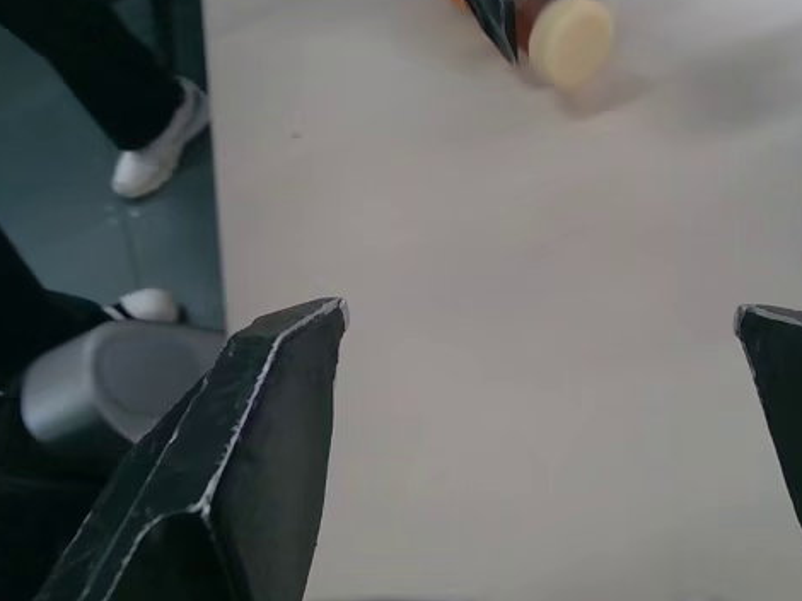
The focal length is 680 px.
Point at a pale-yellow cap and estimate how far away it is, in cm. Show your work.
Location: (570, 46)
Opposite edges: (545, 79), (596, 2)
Apparent span = sqrt((596 - 545)^2 + (79 - 2)^2) = 92 px
Real span: about 3.2 cm
Depth = focal length * real span / apparent span = 680 * 3.2 / 92 = 23.7 cm
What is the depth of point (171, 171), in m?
1.20
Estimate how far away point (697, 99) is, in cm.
27.3
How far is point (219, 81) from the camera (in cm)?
29.7
